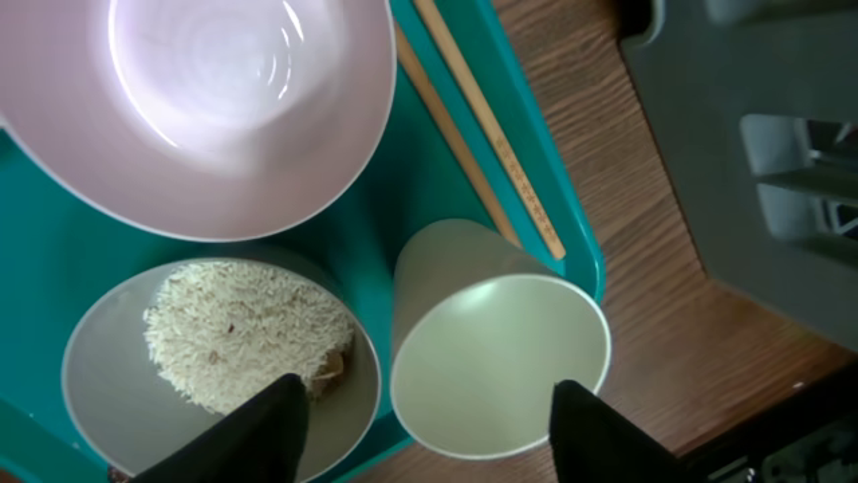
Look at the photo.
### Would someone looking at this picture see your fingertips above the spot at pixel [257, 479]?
yes

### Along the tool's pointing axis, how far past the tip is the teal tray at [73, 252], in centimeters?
9.9 centimeters

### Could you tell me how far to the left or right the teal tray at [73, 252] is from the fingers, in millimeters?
left 158 millimeters

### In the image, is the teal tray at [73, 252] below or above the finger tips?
above

